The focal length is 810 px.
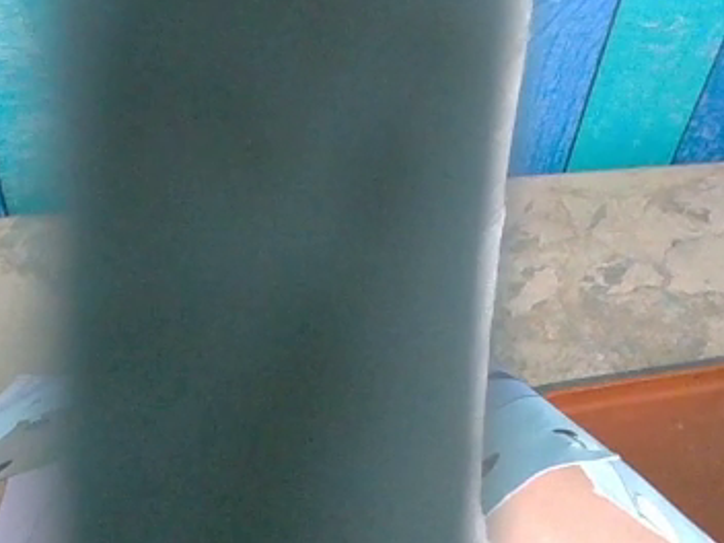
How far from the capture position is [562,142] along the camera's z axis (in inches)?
22.69

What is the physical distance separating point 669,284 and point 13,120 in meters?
0.40

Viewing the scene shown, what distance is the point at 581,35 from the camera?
1.698 feet

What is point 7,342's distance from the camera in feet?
1.39

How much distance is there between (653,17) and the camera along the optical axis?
20.50 inches

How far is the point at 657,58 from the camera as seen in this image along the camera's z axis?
544 millimetres

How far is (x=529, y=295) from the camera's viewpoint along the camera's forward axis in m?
0.48

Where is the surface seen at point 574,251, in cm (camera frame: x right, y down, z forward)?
(13.9, -1.3, 51.5)

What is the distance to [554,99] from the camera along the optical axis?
549 millimetres

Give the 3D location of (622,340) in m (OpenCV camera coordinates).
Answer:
(0.155, 0.041, 0.464)

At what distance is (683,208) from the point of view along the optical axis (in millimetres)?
558

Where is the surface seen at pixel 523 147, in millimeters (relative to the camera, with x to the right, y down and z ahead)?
(116, -88, 570)

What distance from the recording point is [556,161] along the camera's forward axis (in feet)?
1.93
